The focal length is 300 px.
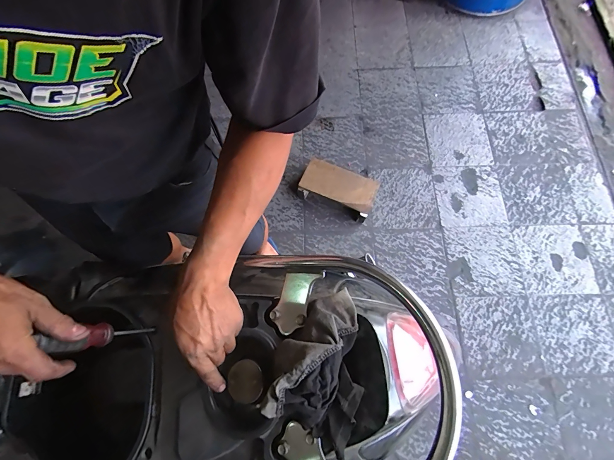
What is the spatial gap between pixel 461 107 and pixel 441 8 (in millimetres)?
708

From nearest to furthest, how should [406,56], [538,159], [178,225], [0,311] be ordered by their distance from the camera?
[0,311] → [178,225] → [538,159] → [406,56]

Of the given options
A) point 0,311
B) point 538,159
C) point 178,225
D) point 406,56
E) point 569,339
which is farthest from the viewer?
point 406,56

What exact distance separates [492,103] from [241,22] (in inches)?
62.94

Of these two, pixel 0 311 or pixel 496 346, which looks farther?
pixel 496 346

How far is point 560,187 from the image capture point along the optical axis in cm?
126.1

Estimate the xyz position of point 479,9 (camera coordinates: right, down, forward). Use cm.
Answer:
(95.4, -122.4, 163.5)

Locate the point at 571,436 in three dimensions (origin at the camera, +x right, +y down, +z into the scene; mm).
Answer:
(904, 706, 1009)

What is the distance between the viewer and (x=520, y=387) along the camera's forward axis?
1057mm

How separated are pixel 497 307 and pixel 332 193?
77.5cm

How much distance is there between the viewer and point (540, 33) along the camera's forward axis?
1.61 meters

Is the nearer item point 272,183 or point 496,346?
point 272,183

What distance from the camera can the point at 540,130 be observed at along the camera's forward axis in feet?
4.38

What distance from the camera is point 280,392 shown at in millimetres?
347

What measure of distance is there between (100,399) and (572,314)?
5.124 ft

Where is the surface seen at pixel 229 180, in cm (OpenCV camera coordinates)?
(-9.2, -5.9, 35.1)

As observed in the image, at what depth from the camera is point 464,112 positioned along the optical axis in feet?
4.61

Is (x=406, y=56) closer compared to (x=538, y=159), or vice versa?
(x=538, y=159)

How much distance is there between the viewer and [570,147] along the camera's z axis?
51.63 inches

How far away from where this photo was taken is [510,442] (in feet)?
3.33

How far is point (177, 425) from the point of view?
16.58 inches

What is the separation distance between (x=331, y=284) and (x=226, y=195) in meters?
0.23

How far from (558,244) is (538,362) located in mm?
472
